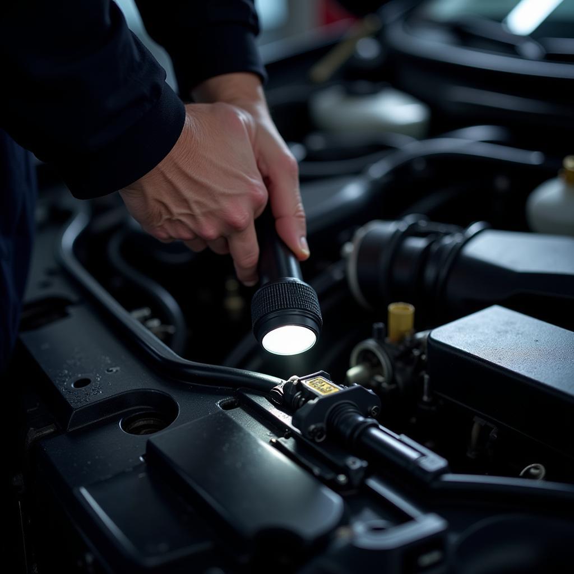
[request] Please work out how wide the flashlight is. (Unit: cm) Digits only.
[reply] 4.1
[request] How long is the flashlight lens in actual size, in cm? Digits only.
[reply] 3.5
